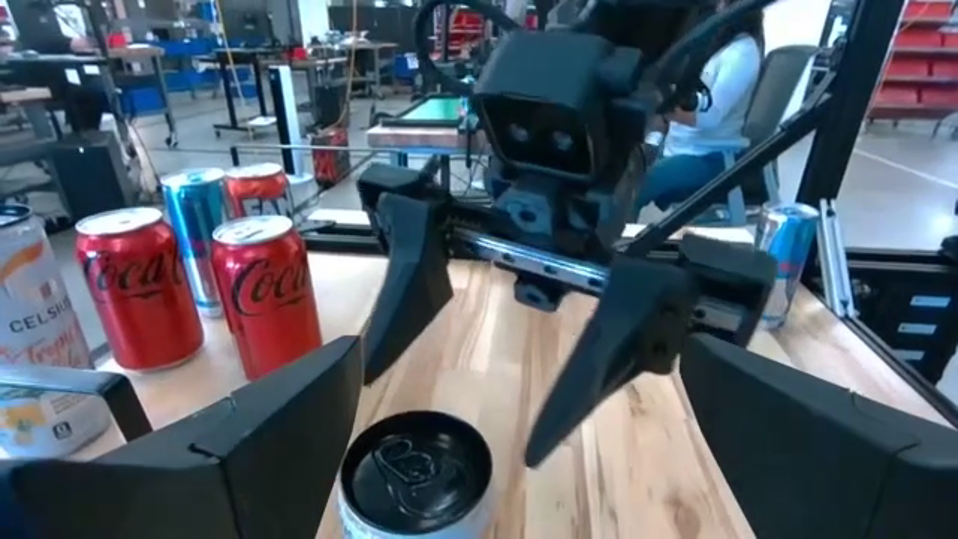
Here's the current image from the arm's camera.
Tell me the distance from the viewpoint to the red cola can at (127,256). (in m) 0.347 meters
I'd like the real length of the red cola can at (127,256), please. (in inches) 4.9 inches
